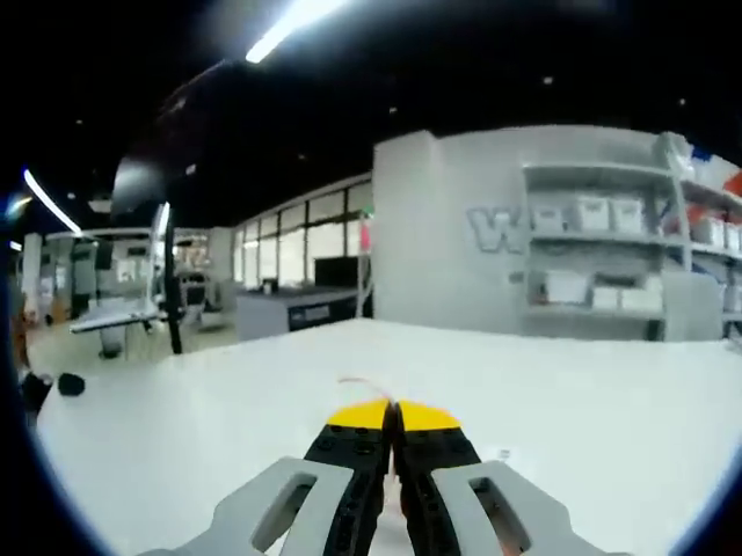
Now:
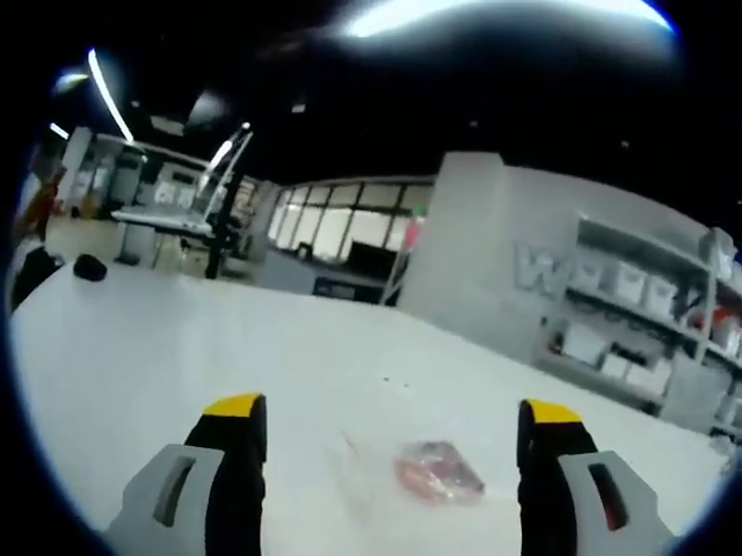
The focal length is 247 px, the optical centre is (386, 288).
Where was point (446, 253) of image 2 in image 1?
[404, 242]
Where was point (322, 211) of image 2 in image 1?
[277, 239]
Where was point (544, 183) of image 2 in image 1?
[479, 144]
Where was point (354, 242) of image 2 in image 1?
[316, 260]
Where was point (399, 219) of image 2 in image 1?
[351, 223]
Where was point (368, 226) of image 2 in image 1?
[324, 240]
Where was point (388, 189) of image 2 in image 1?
[333, 198]
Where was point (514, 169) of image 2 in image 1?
[444, 141]
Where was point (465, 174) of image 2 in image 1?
[399, 161]
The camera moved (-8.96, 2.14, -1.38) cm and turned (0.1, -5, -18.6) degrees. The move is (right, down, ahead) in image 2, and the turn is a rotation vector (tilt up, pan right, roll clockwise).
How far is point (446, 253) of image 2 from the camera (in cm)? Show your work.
Same point in image 1: (404, 242)
Lens distortion: small
Corrected for the turn = (404, 242) rotated by (-0.1, 5, 18.6) degrees = (439, 254)
Disparity in x = 439 - 446 = -7 px, too small to triangulate
Estimated depth ~ 270.2 cm
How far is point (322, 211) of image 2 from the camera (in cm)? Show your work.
Same point in image 1: (277, 239)
Lens distortion: too large to triangulate
Estimated depth ~ 495.6 cm
